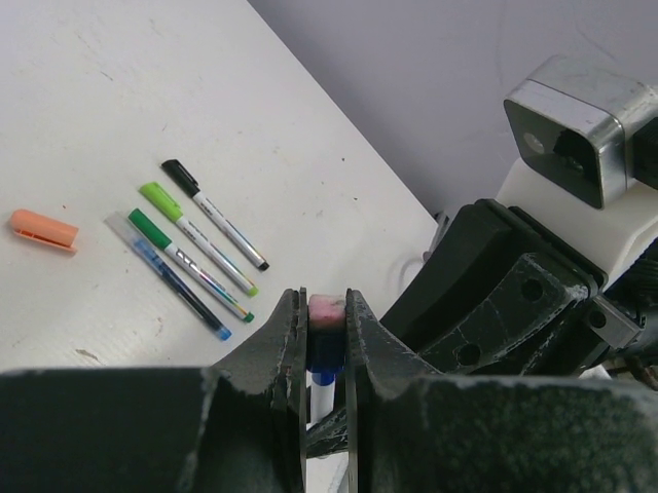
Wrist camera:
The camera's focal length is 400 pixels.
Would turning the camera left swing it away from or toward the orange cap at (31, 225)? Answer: Toward
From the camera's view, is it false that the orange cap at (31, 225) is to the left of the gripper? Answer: No
